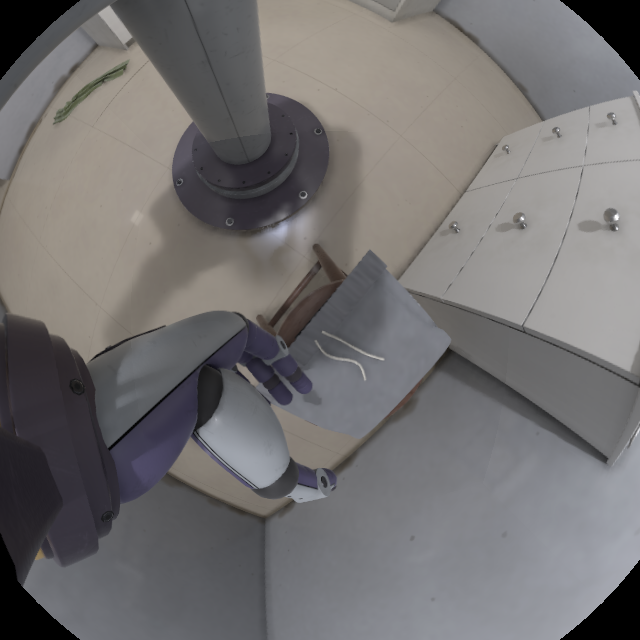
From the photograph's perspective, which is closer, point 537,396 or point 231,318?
point 231,318

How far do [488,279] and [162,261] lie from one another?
3.164ft

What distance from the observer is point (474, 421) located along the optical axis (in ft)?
2.10

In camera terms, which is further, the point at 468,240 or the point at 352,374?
the point at 468,240

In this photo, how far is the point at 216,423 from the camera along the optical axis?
2.72 inches

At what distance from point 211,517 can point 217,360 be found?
4.691ft

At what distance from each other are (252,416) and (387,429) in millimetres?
1039

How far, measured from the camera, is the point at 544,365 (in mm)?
291

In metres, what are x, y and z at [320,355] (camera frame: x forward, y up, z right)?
(0.376, -0.056, 0.001)

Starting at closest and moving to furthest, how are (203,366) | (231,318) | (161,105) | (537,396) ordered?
(203,366)
(231,318)
(537,396)
(161,105)

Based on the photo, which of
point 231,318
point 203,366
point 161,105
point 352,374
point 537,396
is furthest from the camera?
point 161,105

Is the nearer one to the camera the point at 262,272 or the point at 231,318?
the point at 231,318

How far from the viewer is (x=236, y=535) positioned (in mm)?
881

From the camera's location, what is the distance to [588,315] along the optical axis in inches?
6.94

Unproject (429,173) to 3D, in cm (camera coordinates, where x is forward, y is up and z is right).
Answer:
(75.2, 57.1, 42.7)

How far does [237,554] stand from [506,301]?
1517 mm

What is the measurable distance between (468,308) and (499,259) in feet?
0.44

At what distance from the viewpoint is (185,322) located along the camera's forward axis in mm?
87

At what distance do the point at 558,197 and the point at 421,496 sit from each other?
0.93 meters

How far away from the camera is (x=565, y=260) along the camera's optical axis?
0.24 meters

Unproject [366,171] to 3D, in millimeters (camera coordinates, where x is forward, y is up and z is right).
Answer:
(729, 524, 164)

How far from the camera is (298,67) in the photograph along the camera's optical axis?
0.57m

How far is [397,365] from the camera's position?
1.308 feet
